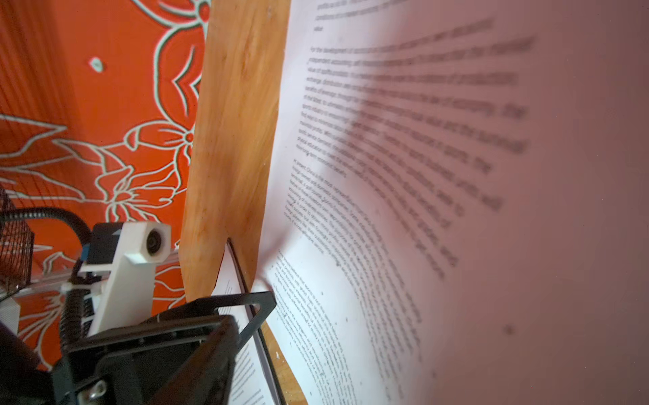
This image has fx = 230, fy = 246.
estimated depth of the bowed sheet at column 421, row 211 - 10.1 centimetres
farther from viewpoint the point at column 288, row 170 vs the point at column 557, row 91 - The point at column 288, row 170
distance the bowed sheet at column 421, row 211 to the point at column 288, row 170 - 11.4 centimetres
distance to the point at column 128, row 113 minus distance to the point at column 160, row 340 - 26.9 centimetres
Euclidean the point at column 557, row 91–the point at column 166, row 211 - 76.9 centimetres
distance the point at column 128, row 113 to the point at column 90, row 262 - 34.0 centimetres
